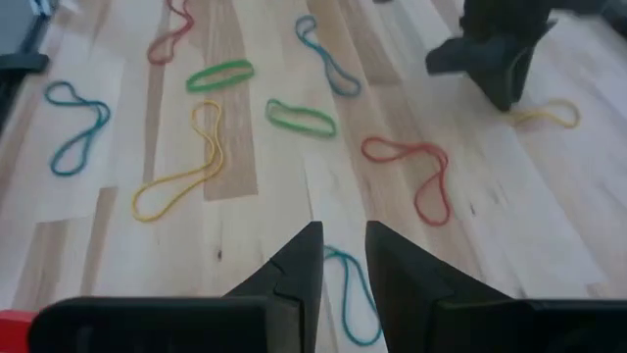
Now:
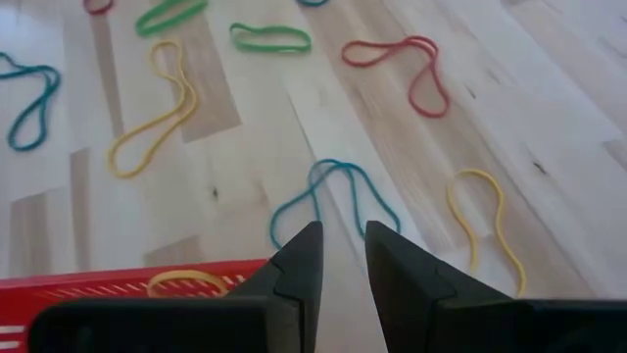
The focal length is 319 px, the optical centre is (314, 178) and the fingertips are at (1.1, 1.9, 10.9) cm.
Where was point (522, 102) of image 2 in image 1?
[517, 227]
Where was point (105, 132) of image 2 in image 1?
[136, 174]
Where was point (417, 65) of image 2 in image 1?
[427, 171]
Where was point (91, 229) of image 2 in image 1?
[100, 267]
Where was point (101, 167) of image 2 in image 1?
[124, 207]
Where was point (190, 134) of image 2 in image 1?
[211, 193]
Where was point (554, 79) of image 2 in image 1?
[550, 212]
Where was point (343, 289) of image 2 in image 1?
out of view
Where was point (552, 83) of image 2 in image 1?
[547, 215]
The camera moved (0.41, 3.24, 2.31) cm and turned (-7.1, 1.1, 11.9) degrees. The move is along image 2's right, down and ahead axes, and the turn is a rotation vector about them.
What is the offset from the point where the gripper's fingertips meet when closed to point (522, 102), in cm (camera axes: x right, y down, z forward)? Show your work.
Match in image 1: (517, 227)
Lens distortion: small
With the camera's turn undone = (517, 227) rotated by (7.1, -1.1, -11.9) degrees = (509, 146)
Parallax in y = 146 − 102 = 44 px
Pixels from centre = 146 − 178 = -32 px
Depth = (focal length × move down − pixels from centre × move ahead) / parallax = (319 × 3.24 − (-32) × 2.31) / 44 = (1033.56 − (-73.92)) / 44 = 1107.48 / 44 = 25.2 cm
Right of the camera ≈ 16.6 cm
Down from the camera ≈ -6.0 cm
From the fingertips = (right, down, depth) − fingertips = (16.6, -6.0, 25.2) − (1.1, 1.9, 10.9) = (15.5, -7.9, 14.3) cm
Is that point where the fingertips would close? no
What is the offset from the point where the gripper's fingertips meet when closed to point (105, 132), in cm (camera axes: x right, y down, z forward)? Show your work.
Match in image 1: (136, 174)
Lens distortion: small
With the camera's turn undone = (136, 174) rotated by (7.1, -1.1, -11.9) degrees = (126, 172)
Parallax in y = 172 − 132 = 40 px
Pixels from centre = 172 − 178 = -6 px
Depth = (focal length × move down − pixels from centre × move ahead) / parallax = (319 × 3.24 − (-6) × 2.31) / 40 = (1033.56 − (-13.86)) / 40 = 1047.42 / 40 = 26.2 cm
Right of the camera ≈ -17.3 cm
Down from the camera ≈ -3.8 cm
From the fingertips = (right, down, depth) − fingertips = (-17.3, -3.8, 26.2) − (1.1, 1.9, 10.9) = (-18.4, -5.7, 15.3) cm
Is that point where the fingertips would close? no
